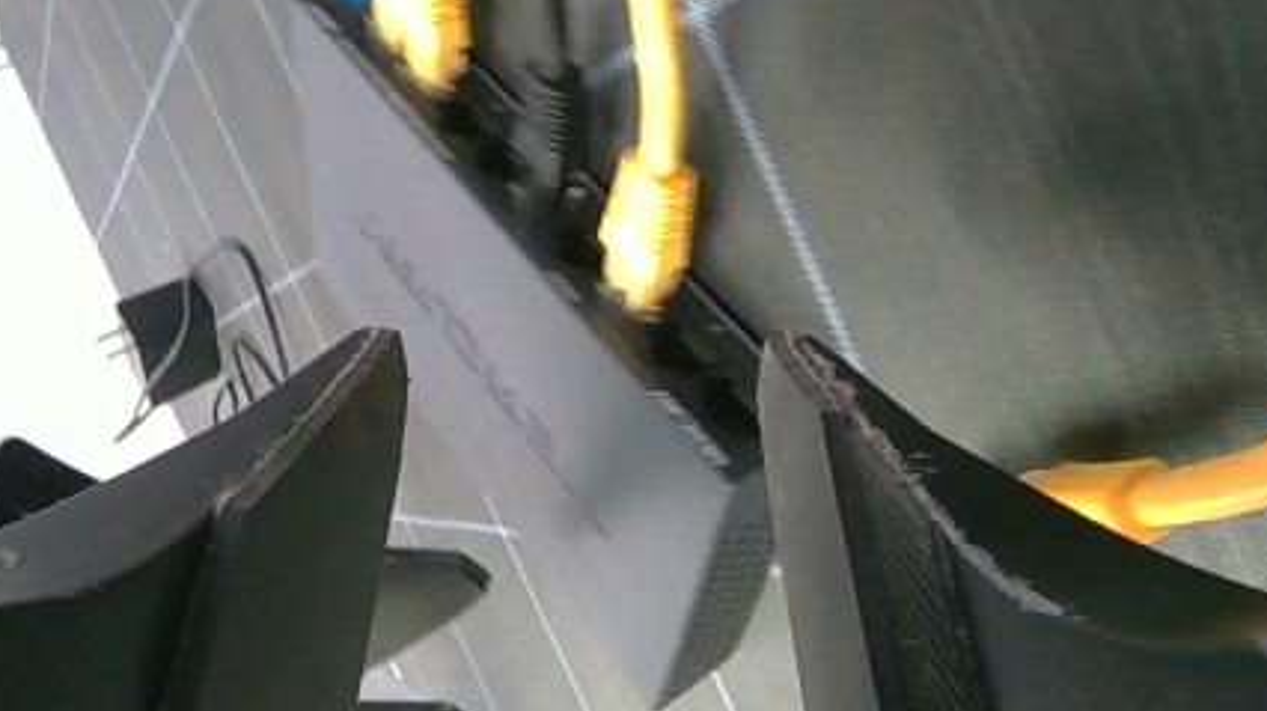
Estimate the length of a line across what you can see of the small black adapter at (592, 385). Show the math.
Physical size: about 16.8 cm
Endpoints: (298, 15), (757, 592)
Size in the image = sqrt((757 - 298)^2 + (592 - 15)^2) = 737 px
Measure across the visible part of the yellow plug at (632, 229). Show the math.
Physical size: about 1.7 cm
Endpoints: (601, 220), (690, 247)
Size in the image = sqrt((690 - 601)^2 + (247 - 220)^2) = 93 px
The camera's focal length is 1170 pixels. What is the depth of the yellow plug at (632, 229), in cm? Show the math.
Depth = focal length * physical size / size in the image = 1170 * 1.7 / 93 = 21.4 cm
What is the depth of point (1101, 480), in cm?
14.3
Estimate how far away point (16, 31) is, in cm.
83.0
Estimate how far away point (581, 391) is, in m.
0.229
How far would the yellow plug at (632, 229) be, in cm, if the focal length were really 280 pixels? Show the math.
Depth = focal length * physical size / size in the image = 280 * 1.7 / 93 = 5.1 cm
